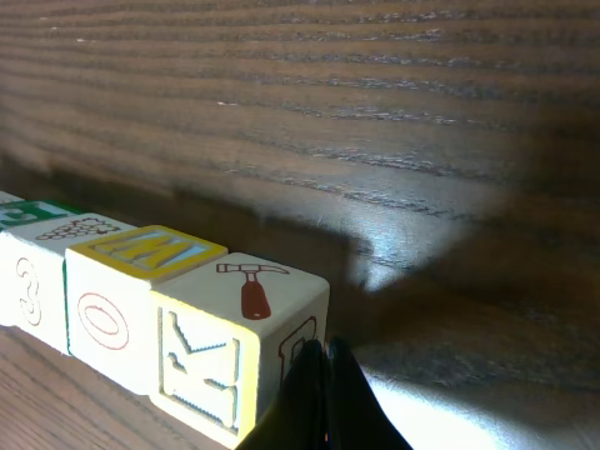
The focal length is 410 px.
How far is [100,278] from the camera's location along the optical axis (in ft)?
0.302

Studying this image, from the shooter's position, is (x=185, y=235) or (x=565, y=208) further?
(x=185, y=235)

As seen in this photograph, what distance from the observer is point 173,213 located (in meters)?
0.122

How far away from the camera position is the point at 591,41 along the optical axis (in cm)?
6.4

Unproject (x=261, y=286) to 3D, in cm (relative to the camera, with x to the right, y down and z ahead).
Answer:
(-0.8, 1.4, 9.0)

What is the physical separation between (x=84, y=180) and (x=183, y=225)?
1.83 inches

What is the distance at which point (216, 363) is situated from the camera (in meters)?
0.078

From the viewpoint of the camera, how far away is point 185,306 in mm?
80

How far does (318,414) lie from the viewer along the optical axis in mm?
69

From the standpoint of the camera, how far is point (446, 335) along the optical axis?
8.7cm

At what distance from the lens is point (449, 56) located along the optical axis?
7.6 centimetres

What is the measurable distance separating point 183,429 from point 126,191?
83 millimetres

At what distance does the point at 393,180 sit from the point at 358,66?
0.025 m

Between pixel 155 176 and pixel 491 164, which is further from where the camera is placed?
pixel 155 176

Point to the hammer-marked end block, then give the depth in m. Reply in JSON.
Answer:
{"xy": [236, 331], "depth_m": 0.075}

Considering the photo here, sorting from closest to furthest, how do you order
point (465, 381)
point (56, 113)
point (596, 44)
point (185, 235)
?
point (596, 44) → point (465, 381) → point (185, 235) → point (56, 113)

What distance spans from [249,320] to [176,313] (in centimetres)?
1.6

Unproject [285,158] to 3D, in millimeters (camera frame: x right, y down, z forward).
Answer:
(-3, -16, 98)
